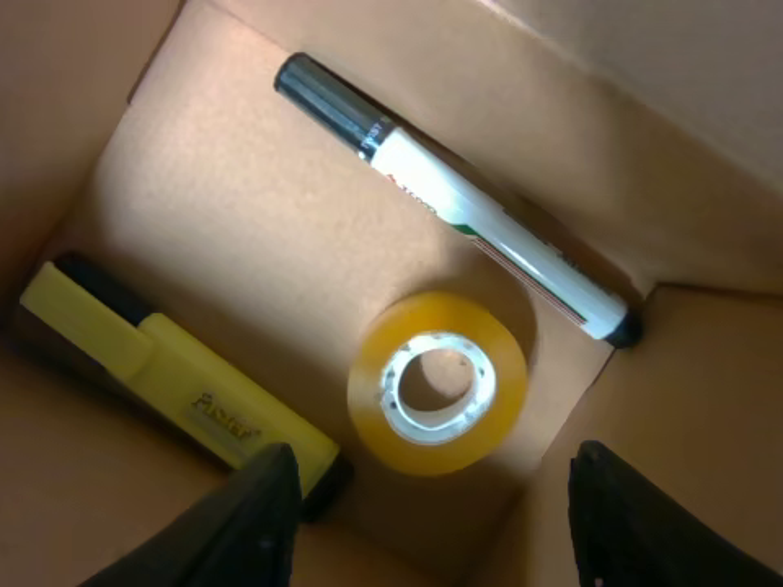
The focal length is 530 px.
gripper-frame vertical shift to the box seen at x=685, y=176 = up by 50 mm
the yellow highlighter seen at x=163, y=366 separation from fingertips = 111 mm
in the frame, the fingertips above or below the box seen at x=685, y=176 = below
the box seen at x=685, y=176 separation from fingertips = 74 mm
